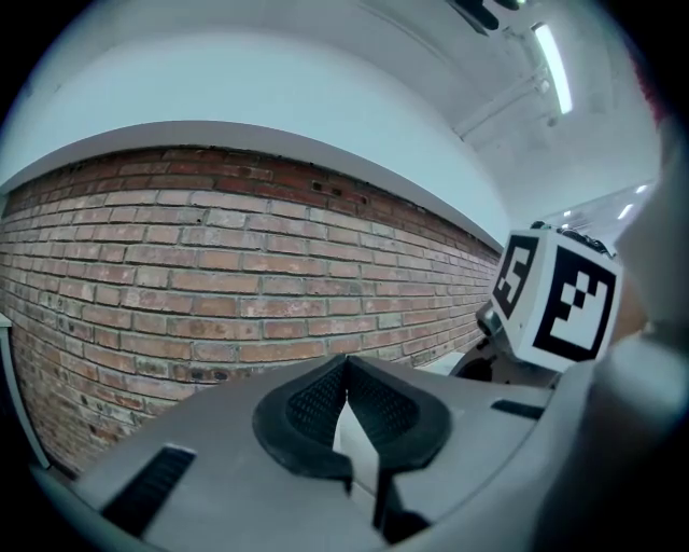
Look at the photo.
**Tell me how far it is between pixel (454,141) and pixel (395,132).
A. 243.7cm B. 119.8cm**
B

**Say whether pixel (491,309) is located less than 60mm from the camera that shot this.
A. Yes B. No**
B

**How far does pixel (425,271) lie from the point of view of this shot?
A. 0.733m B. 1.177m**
A

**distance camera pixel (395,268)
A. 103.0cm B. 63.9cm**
B

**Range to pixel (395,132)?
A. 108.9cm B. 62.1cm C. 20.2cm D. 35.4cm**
B

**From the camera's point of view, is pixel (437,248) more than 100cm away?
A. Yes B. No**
B

